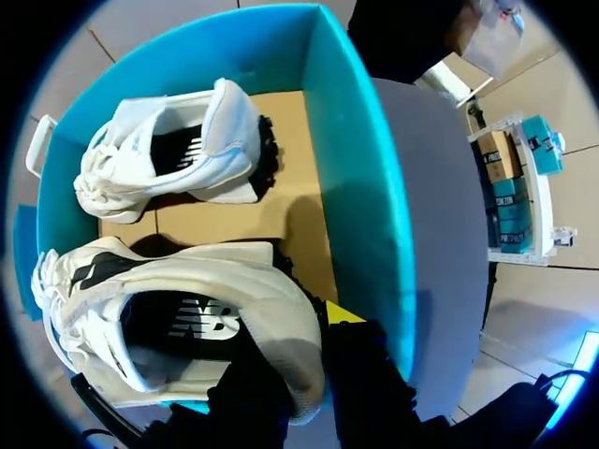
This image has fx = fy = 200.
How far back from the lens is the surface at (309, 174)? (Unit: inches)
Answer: ~8.5in
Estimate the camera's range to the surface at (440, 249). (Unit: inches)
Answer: ~9.7in
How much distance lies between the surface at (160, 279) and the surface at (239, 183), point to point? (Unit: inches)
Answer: ~4.6in
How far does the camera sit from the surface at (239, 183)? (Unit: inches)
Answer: ~6.7in
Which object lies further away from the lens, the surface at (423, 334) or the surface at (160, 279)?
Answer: the surface at (423, 334)
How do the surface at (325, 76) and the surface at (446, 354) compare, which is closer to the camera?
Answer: the surface at (325, 76)
